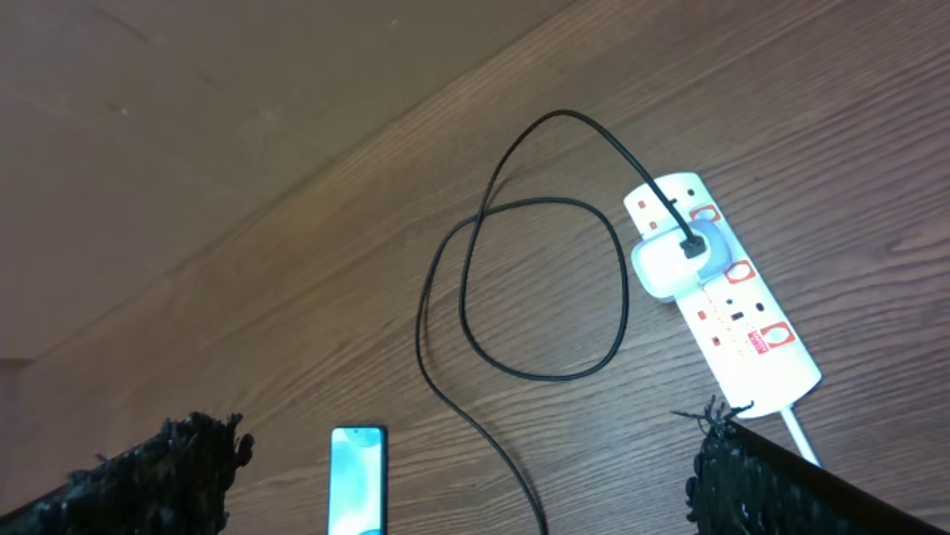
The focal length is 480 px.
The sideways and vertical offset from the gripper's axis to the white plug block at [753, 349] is 21.1 cm to the right and 13.6 cm down.
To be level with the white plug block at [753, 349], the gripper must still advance 23.1 cm.
